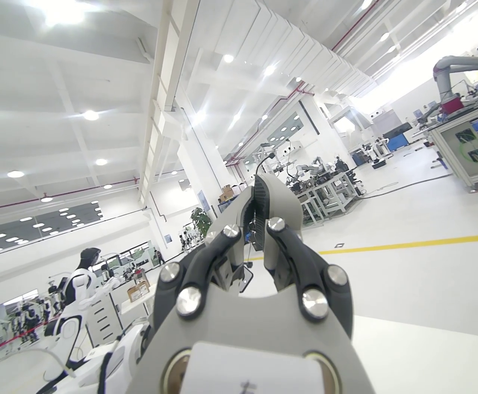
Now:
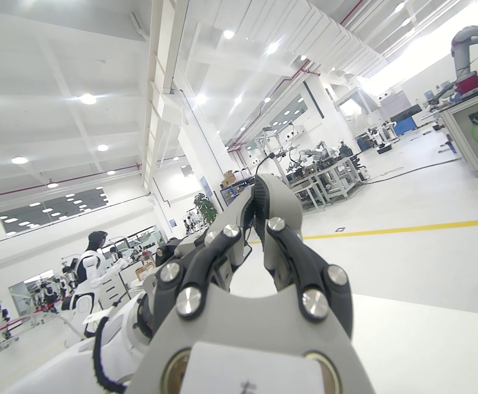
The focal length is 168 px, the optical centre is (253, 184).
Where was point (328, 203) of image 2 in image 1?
[326, 217]
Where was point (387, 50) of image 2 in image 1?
[376, 73]
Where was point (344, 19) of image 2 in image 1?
[335, 46]
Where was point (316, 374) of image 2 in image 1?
on the gripper
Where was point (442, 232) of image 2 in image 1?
[440, 248]
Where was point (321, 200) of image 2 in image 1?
[319, 214]
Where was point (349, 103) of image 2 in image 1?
[343, 121]
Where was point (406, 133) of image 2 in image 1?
[399, 148]
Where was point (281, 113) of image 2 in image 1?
[278, 129]
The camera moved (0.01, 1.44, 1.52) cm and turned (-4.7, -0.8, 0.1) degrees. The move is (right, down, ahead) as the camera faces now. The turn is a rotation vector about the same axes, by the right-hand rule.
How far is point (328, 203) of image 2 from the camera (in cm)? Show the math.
Same point in image 1: (326, 217)
Lens distortion: small
Corrected for the turn = (326, 217) rotated by (4.7, 0.8, -0.1) degrees = (328, 203)
Disparity in x = 328 - 328 = 0 px, too small to triangulate
Depth ~ 388.5 cm
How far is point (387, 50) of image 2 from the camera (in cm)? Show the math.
Same point in image 1: (376, 73)
Lens distortion: small
Corrected for the turn = (376, 73) rotated by (4.7, 0.8, -0.1) degrees = (387, 50)
Disparity in x = 387 - 387 = 0 px, too small to triangulate
Depth ~ 541.8 cm
